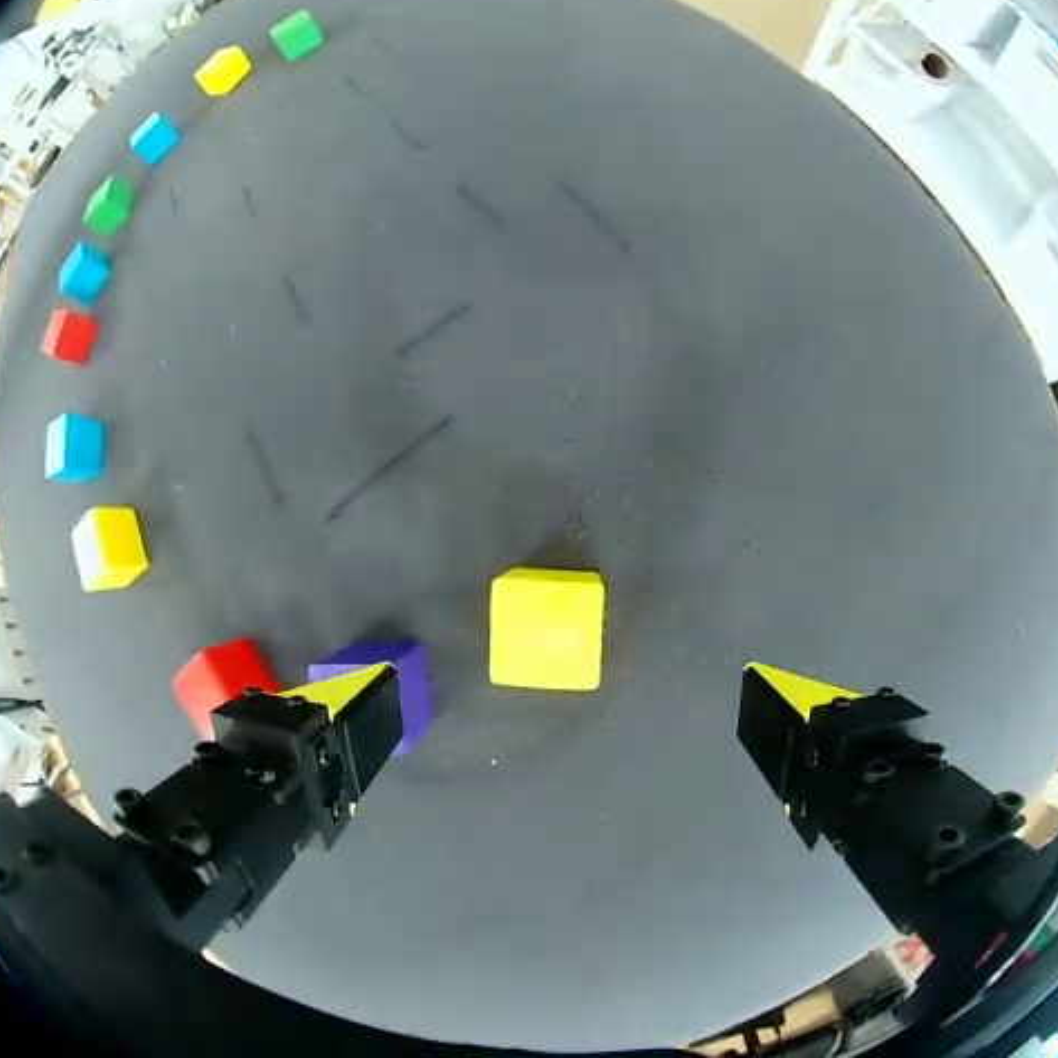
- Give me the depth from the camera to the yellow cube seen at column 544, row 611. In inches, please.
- Around 4.9 inches.
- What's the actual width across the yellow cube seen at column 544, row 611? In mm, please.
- My estimate is 30 millimetres.
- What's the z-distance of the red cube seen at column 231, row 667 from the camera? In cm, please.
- Somewhere near 13.1 centimetres.
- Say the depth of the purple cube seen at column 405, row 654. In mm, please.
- 136 millimetres.
